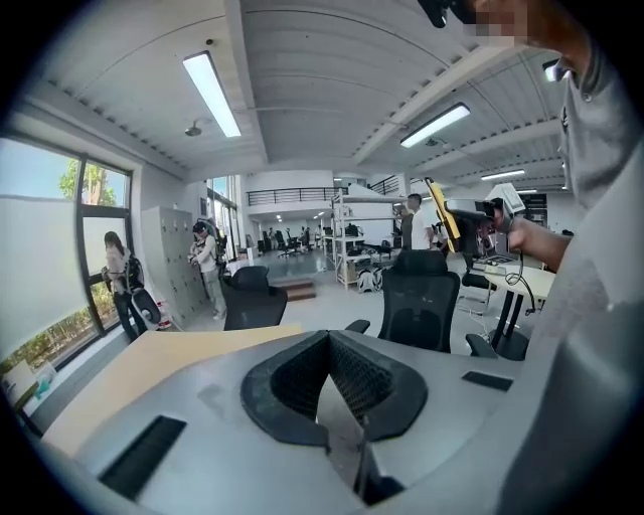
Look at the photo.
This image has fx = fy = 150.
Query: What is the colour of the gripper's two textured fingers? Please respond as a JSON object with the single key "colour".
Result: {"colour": "black"}
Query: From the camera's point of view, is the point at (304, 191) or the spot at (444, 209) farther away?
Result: the point at (304, 191)
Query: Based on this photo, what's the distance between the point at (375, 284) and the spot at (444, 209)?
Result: about 278 centimeters
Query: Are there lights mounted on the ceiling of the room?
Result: Yes, there are.
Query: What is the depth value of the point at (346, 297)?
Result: about 278 centimeters
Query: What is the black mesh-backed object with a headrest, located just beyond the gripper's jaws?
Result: An office chair
